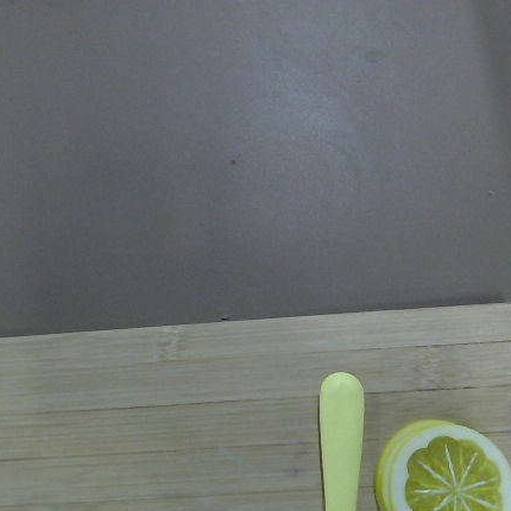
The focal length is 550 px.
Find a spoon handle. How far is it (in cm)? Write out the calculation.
Location: (341, 395)
Opposite edges: (322, 471), (359, 471)
Apparent size = 359 − 322 = 37 px
Real size ≈ 1.8 cm
Depth = focal length × real size ÷ apparent size = 550 × 1.8 ÷ 37 = 26.8 cm
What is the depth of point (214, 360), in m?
0.290
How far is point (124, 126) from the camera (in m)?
0.342
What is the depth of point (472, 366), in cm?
28.0
